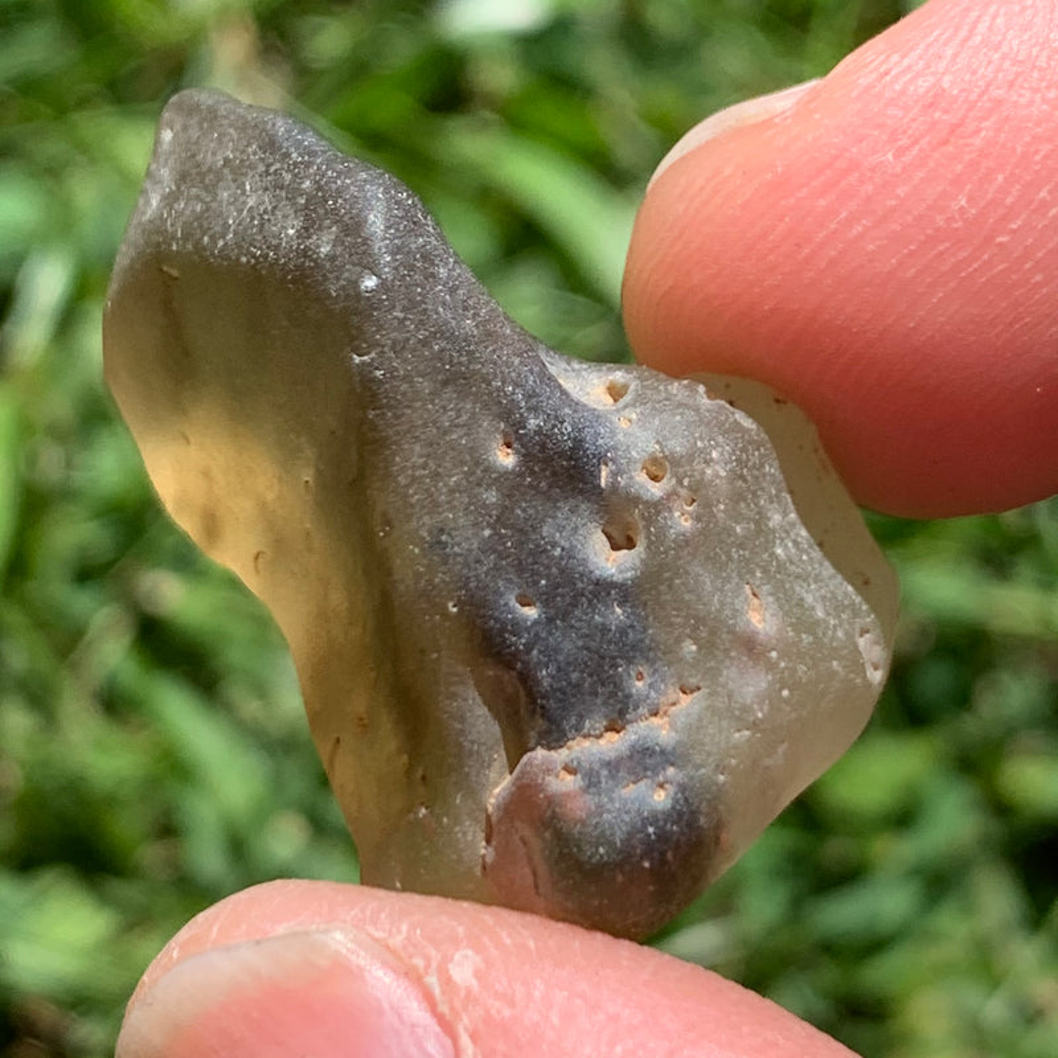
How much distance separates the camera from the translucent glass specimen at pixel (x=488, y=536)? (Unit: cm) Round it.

7 cm, roughly.

